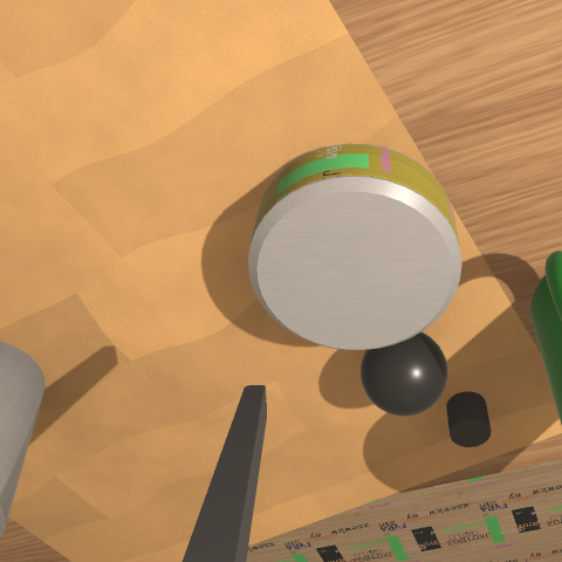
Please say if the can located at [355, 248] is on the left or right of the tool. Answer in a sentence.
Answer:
It's left for the can located at [355, 248].
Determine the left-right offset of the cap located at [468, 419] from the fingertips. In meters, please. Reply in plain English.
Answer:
0.036 m right to line up with the cap located at [468, 419].
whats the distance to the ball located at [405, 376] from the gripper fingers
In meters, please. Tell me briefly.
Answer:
0.197 m in a straight line.
